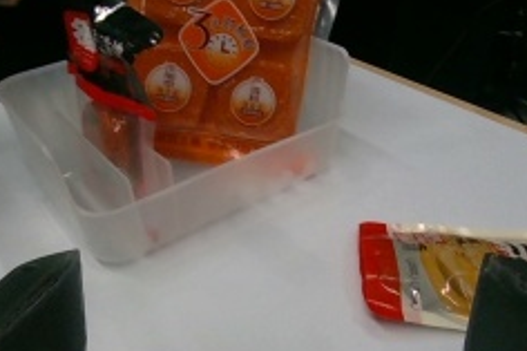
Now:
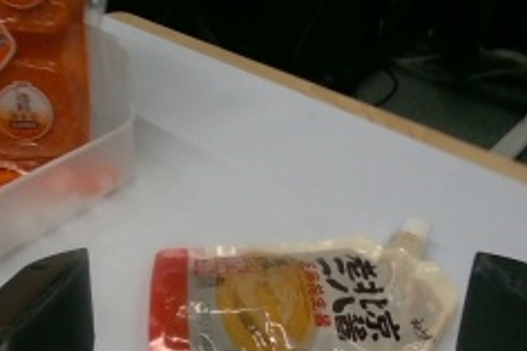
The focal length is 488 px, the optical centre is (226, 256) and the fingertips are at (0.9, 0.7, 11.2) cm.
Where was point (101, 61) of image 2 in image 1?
[319, 68]
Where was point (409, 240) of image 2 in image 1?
out of view
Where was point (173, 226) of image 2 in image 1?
[366, 207]
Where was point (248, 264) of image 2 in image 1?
[444, 239]
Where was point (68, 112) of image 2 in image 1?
[286, 106]
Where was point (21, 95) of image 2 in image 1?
[254, 88]
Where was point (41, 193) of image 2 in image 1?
[263, 168]
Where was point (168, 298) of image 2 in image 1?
[378, 255]
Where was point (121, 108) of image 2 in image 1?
[331, 107]
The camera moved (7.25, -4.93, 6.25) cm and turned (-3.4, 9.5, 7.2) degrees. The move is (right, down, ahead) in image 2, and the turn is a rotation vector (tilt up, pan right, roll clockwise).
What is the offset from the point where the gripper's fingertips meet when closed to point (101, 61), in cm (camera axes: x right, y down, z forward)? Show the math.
In image 1: (319, 68)
Lens distortion: small
With the camera's turn undone = (319, 68) rotated by (3.4, -9.5, -7.2) degrees = (212, 32)
Disparity in x = 212 - 101 = 111 px
Pixels from centre = 212 - 226 = -14 px
Depth = (focal length * move right - pixels from centre * move ahead) / disparity = (488 * 7.25 - (-14) * 6.25) / 111 = (3538 - (-87.5)) / 111 = 3625.5 / 111 = 32.7 cm
Right of the camera = (x - centre x) * depth / focal length = (101 - 226) * 32.7 / 488 = -8.4 cm
Down from the camera = (y - centre y) * depth / focal length = (61 - 256) * 32.7 / 488 = -13.1 cm
From the fingertips = (right, down, depth) - fingertips = (-8.4, -13.1, 32.7) - (0.9, 0.7, 11.2) = (-9.3, -13.8, 21.5) cm
Between the fingers? no
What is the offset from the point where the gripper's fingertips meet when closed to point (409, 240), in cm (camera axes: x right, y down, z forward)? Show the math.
In image 1: out of view, so can't triangulate
Estimated depth: about 28.2 cm
Right of the camera = (x - centre x) * depth / focal length = (409 - 226) * 28.2 / 488 = 10.6 cm
Down from the camera = (y - centre y) * depth / focal length = (240 - 256) * 28.2 / 488 = -0.9 cm
From the fingertips = (right, down, depth) - fingertips = (10.6, -0.9, 28.2) - (0.9, 0.7, 11.2) = (9.7, -1.6, 17.0) cm
Between the fingers? no
